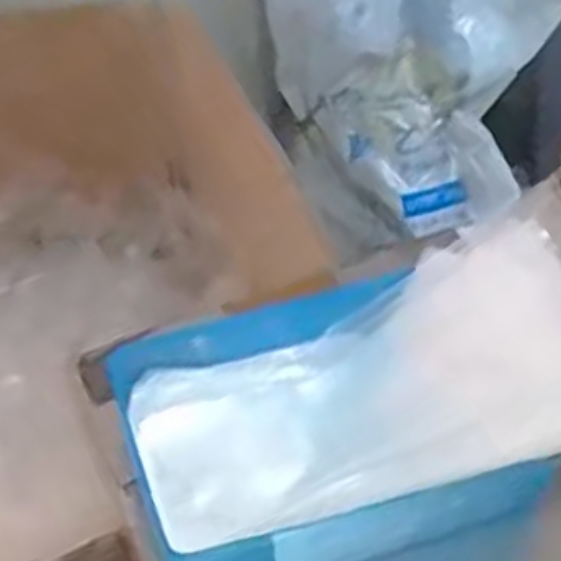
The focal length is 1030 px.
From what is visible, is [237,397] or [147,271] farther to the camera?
[147,271]

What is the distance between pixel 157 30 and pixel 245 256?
0.276 meters

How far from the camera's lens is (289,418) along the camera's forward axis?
54.5cm

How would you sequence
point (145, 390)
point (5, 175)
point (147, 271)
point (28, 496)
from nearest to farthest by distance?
1. point (145, 390)
2. point (28, 496)
3. point (5, 175)
4. point (147, 271)

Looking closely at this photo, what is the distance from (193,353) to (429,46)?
98.4cm

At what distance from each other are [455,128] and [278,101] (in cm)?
27.4

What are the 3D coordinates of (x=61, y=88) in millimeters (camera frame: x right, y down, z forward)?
(-186, -163, 866)

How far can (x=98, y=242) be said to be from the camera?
1.002m

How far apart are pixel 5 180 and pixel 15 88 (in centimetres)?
11.0

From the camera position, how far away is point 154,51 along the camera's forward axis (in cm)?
84.3

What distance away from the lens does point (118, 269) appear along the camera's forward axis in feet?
3.350

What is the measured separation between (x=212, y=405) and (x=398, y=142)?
924 mm

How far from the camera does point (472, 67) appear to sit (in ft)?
4.633

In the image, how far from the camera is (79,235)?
0.994 metres

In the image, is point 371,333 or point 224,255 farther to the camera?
point 224,255

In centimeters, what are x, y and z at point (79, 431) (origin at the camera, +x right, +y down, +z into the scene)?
(-15.2, 11.3, 77.1)

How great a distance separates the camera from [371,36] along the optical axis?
4.477ft

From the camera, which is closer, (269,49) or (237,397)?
(237,397)

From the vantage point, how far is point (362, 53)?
1377 millimetres

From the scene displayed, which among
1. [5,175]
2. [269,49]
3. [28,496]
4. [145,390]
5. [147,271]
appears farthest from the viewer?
[269,49]

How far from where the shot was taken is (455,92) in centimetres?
143.9

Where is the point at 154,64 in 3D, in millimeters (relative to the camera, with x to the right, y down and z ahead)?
(-106, -182, 856)

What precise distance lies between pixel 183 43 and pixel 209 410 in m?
0.405
